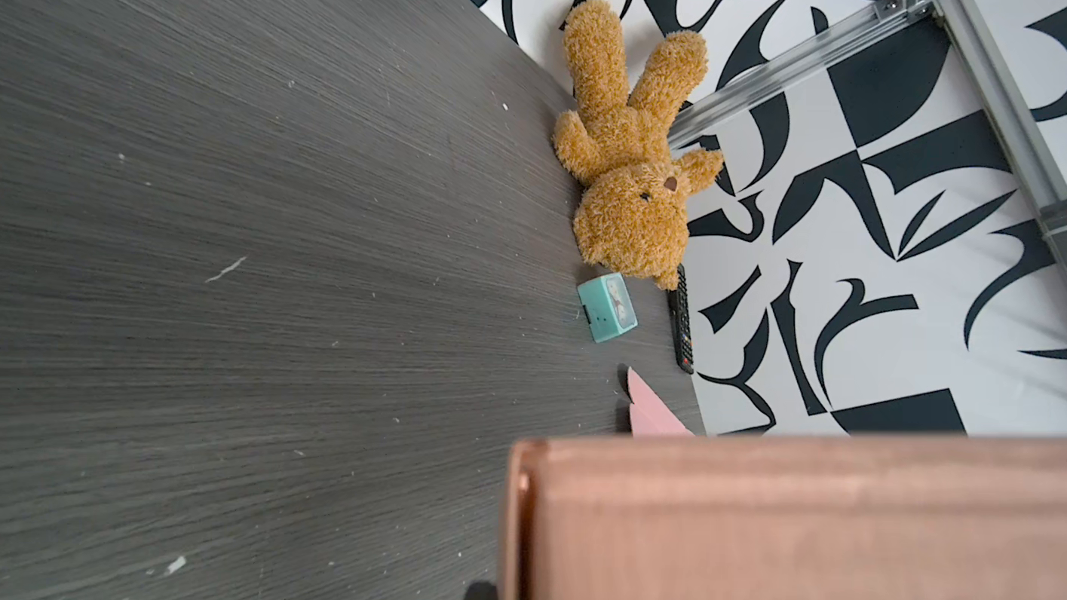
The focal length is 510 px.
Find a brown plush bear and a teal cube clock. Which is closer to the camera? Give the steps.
Brown plush bear: pixel (610, 139), depth ≈ 59.5 cm
Teal cube clock: pixel (605, 298), depth ≈ 51.4 cm
Compare the depths: 51.4 < 59.5
Closer to the camera: teal cube clock
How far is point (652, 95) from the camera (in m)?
0.633
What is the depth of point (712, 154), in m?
0.617
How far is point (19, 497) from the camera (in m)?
0.159
